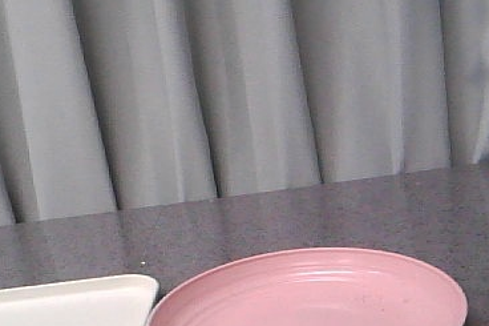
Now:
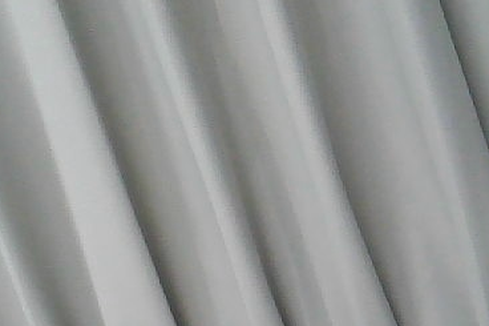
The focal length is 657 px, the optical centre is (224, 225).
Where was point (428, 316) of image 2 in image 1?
[345, 135]
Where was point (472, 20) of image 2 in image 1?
out of view
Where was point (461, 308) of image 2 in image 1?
[378, 131]
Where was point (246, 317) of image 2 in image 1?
[167, 108]
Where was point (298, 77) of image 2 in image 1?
out of view
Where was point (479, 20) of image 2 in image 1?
out of view
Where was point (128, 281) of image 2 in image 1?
[49, 46]
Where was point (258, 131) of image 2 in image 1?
out of view
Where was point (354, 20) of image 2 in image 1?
out of view
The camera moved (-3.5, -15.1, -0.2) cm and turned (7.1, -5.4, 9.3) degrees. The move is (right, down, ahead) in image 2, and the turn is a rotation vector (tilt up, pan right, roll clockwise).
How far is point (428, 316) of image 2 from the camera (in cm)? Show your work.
In image 1: (345, 135)
Lens distortion: small
Corrected for the turn = (345, 135) rotated by (-7.1, 5.4, -9.3) degrees = (399, 192)
Parallax in y = 192 - 316 = -124 px
Pixels from centre = 192 - 225 = -33 px
Depth = (focal length * move down - pixels from centre * move ahead) / parallax = (657 * (-15.1) - (-33) * (-0.2)) / (-124) = (-9920.7 - 6.6) / (-124) = -9927.3 / (-124) = 80.1 cm
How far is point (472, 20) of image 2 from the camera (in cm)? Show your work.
In image 1: out of view, so can't triangulate
Depth ≈ 73.6 cm
